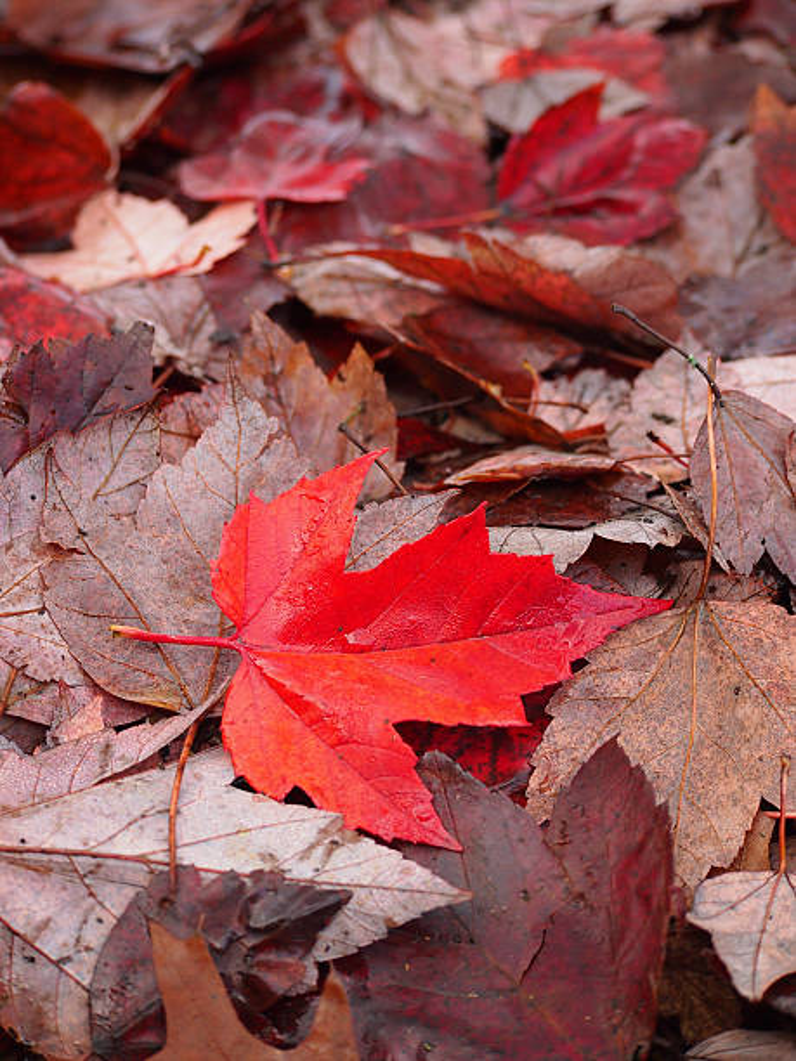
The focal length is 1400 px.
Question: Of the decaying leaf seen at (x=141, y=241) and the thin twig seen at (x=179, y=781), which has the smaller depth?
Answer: The thin twig

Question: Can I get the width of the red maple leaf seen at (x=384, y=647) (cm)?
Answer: 6.6 cm

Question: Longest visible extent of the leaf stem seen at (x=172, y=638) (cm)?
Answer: 2.4 cm

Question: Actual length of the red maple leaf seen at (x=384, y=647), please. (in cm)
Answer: 9.6 cm

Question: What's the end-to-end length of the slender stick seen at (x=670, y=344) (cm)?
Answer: 2.8 cm

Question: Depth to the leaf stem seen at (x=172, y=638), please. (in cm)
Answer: 25.3 cm

